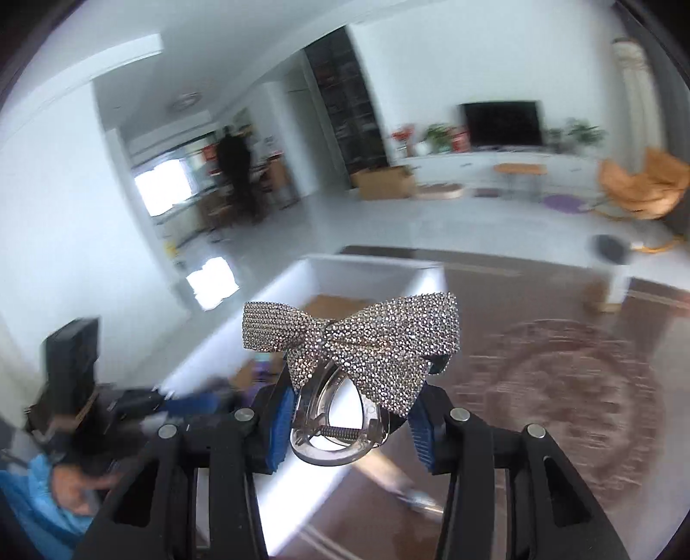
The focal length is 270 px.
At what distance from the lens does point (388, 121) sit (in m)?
2.917

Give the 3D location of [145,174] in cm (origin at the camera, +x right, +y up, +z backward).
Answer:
(-341.9, 187.5, -337.0)

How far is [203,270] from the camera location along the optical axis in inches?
120.46

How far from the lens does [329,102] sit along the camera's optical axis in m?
3.183

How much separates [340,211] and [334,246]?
42.55 inches

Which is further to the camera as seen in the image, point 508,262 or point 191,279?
point 191,279

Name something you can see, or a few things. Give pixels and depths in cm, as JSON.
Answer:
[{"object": "rhinestone bow", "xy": [353, 340], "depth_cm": 9.5}]

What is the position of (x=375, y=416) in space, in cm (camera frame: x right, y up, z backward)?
(1.5, -6.7, -11.9)

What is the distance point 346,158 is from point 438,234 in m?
2.273

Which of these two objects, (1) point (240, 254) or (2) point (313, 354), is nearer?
(2) point (313, 354)

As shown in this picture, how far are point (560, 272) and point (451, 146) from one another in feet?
9.298

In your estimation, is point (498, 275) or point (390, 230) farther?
point (390, 230)

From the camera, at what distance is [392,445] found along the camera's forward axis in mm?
288

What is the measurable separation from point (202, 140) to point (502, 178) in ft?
17.141

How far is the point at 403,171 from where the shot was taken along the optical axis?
2.830 metres

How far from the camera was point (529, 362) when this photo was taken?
31.3 cm

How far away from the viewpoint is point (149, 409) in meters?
0.167

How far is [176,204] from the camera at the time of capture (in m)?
3.921
